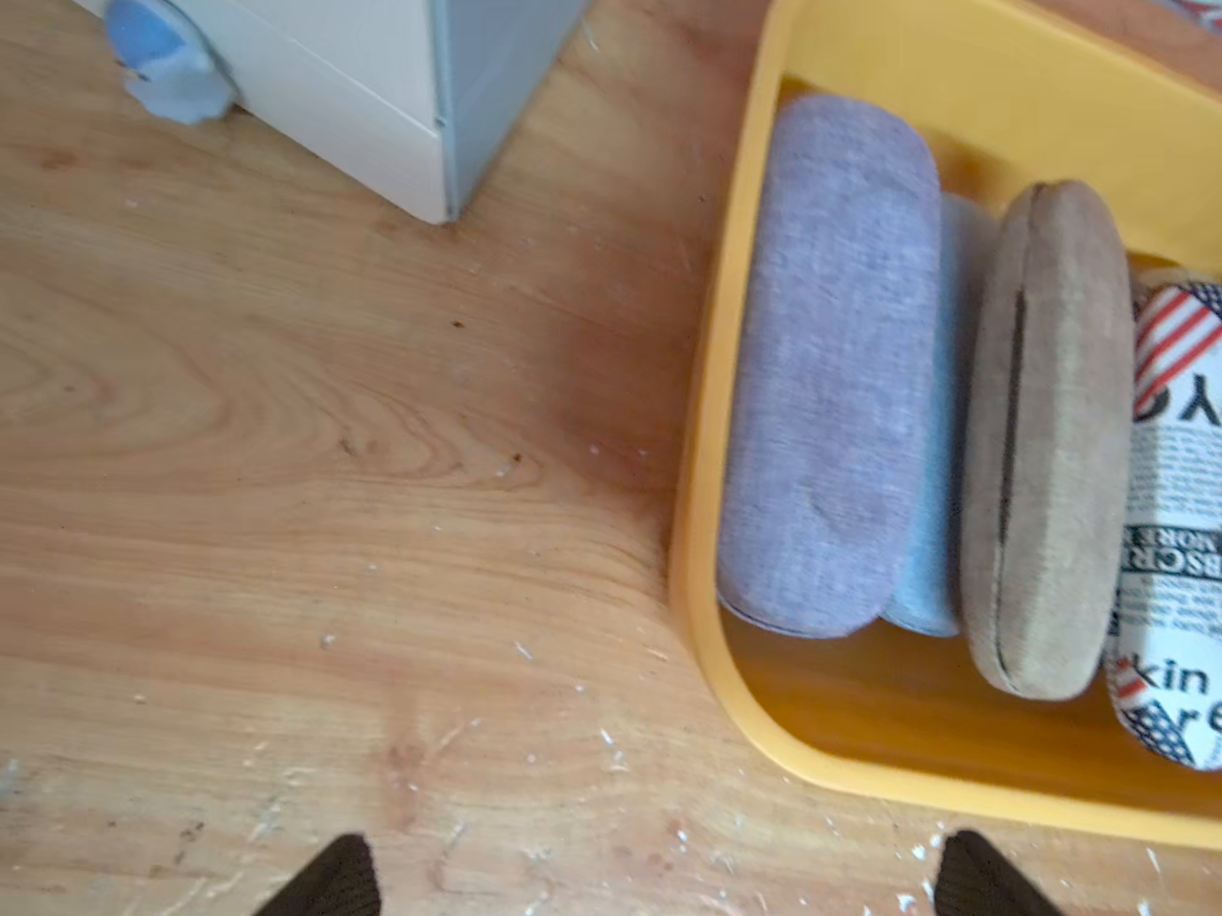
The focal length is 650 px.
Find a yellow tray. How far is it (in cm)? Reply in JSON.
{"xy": [1162, 138], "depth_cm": 25.0}
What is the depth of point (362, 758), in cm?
20.2
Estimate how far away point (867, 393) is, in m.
0.191
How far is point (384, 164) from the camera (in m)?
0.204
